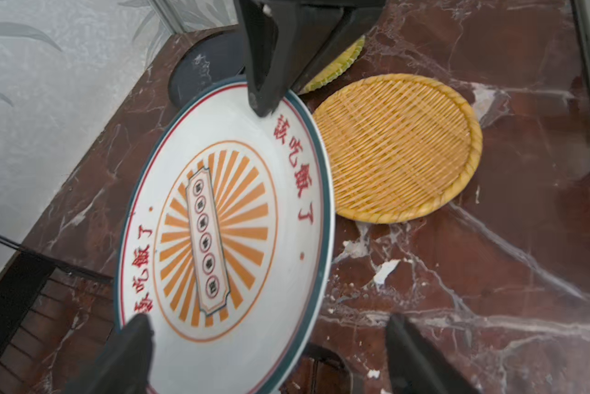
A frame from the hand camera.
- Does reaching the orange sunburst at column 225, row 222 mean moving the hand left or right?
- left
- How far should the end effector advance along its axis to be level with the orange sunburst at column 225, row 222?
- 3.4 in
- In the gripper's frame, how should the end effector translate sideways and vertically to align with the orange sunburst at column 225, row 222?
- left: 1.0 in, then down: 1.2 in
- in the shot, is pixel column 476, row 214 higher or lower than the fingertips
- higher
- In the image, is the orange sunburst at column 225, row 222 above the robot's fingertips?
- yes
